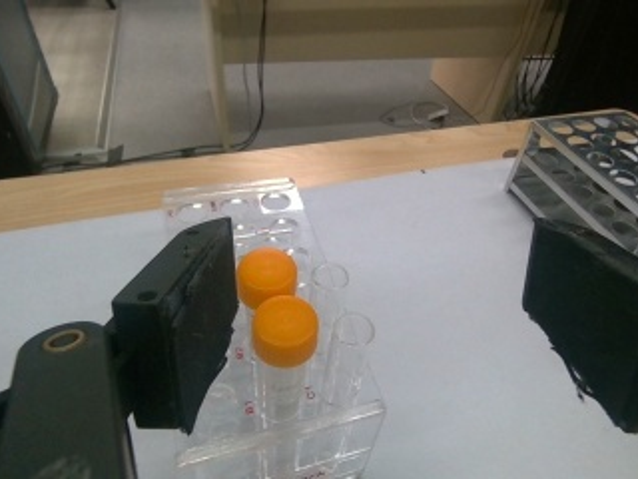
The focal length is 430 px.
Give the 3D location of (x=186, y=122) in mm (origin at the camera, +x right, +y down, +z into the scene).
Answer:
(-548, -485, 1819)

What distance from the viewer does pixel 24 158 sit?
4.236 ft

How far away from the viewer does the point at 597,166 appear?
0.31 metres

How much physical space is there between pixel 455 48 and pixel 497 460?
5.462ft

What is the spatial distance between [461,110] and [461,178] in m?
1.81

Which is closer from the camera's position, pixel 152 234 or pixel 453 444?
pixel 453 444

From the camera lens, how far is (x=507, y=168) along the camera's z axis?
0.43m

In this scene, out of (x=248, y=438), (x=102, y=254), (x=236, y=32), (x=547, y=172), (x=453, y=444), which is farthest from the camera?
(x=236, y=32)

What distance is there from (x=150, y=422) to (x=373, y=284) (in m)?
0.24

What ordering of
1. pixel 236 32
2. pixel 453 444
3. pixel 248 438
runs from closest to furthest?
pixel 248 438 → pixel 453 444 → pixel 236 32

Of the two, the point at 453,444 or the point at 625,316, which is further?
the point at 453,444

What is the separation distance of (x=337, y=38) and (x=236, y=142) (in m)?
0.54

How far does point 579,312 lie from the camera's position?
0.08 m

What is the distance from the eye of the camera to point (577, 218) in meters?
0.33

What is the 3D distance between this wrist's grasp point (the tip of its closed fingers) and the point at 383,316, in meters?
0.19

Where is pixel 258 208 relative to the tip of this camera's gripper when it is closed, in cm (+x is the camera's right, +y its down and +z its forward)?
(-4.9, -2.0, 14.1)

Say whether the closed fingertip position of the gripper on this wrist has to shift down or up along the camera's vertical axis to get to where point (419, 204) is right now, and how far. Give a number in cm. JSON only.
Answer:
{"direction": "up", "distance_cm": 3.3}

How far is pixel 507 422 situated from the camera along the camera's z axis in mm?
239

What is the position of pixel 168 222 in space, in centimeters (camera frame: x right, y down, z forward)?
(-8.2, -0.9, 24.1)

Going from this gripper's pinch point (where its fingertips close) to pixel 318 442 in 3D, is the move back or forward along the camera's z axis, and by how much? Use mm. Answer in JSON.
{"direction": "forward", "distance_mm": 62}

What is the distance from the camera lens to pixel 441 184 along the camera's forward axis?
40.4 cm

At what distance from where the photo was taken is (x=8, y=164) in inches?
49.62

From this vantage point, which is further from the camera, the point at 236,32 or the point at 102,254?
the point at 236,32

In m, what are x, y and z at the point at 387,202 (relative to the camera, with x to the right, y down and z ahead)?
(0.061, -0.032, 0.378)

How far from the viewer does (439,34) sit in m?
1.55

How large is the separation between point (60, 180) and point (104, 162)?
129.4 cm

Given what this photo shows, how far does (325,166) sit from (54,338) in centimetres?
39.5
